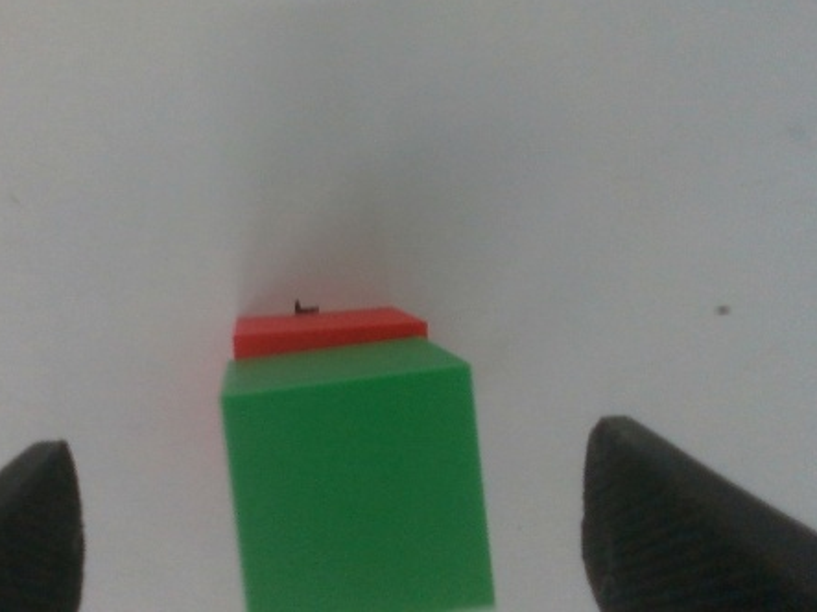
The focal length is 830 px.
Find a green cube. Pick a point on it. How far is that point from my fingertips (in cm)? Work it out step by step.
Where the fingertips would meet: at (343, 497), depth ≈ 11.9 cm
Green cube: at (349, 417), depth ≈ 14.3 cm
Ahead = object depth − fingertip depth = 14.3 − 11.9 = 2.4 cm
Right of the fingertips ≈ 0.2 cm
Down from the fingertips ≈ -0.8 cm
Straight-line distance = √(ahead² + right² + down²) = √(2.4² + 0.2² + (-0.8)²) = 2.5 cm
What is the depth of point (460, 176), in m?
0.24
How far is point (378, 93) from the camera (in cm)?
23.8
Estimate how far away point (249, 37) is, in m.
0.23
